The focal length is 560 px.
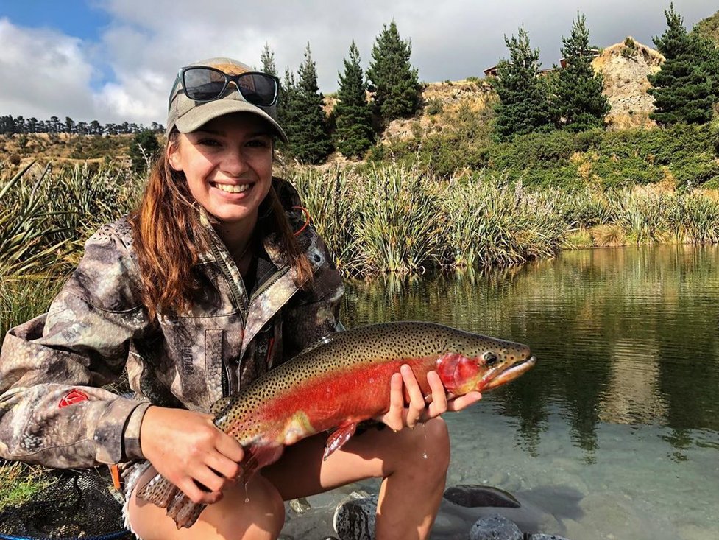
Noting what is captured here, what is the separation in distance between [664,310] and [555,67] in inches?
1875

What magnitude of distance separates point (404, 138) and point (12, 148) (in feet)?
129

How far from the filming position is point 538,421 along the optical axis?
4120mm

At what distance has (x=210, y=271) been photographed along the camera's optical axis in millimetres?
2241

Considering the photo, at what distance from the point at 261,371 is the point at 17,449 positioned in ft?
3.06

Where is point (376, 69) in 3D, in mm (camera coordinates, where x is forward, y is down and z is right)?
(59280, -21313, 1800)

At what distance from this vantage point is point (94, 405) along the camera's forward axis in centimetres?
177

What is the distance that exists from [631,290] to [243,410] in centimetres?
956

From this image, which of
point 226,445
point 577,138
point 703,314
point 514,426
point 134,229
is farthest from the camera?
point 577,138

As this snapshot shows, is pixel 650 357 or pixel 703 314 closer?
pixel 650 357

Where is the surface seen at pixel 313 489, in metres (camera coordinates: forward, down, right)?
(2.38, 0.94, -0.20)

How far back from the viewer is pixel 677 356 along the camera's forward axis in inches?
215

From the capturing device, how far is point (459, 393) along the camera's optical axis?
6.80ft

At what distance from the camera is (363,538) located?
2.67 m

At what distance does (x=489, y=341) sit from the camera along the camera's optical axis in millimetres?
2070

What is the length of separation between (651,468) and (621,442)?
344 millimetres

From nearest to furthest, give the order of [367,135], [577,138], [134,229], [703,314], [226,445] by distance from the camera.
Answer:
[226,445]
[134,229]
[703,314]
[577,138]
[367,135]

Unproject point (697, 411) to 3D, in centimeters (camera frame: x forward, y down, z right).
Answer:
(410, 104, 249)

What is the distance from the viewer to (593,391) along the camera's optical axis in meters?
4.60

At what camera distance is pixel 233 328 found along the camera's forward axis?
2.27m

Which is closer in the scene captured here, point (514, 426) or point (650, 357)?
point (514, 426)

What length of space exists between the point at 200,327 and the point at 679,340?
5.67m
